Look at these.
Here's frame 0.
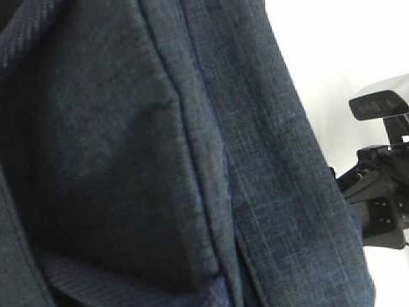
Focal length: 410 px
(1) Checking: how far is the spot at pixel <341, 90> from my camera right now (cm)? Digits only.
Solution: 55.6
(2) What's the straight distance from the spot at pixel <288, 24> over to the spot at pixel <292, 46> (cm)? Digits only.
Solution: 3.0
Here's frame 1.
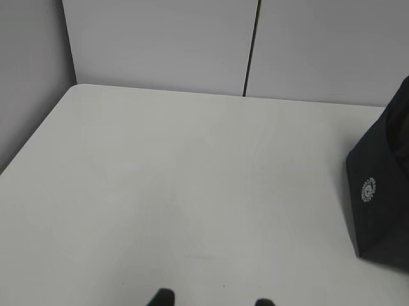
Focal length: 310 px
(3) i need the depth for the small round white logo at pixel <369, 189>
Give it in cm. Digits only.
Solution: 45.0
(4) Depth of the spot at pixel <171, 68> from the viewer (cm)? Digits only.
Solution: 74.3
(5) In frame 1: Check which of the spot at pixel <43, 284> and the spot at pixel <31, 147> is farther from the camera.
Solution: spot at pixel <31, 147>
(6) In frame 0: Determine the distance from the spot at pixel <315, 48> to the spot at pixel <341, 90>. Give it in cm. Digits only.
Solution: 6.7
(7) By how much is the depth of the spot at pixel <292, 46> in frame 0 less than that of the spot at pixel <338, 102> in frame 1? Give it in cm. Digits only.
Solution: 26.4
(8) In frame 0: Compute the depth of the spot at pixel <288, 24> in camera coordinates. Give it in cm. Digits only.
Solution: 52.5
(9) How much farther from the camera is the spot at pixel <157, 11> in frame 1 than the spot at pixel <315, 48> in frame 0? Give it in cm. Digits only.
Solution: 11.4
